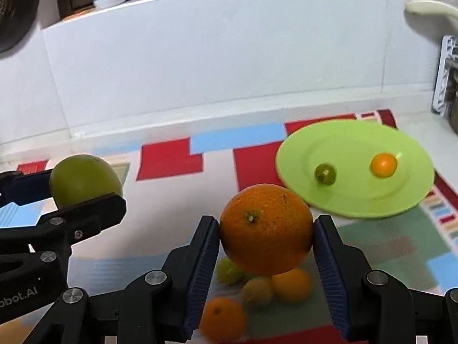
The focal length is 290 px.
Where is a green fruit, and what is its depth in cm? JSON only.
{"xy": [80, 178], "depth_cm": 13.6}
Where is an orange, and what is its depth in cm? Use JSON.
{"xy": [265, 223], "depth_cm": 10.7}
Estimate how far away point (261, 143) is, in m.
0.459
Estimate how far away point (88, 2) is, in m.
0.395
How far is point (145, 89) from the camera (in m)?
0.438
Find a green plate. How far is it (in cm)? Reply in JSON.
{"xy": [346, 144], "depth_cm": 43.6}
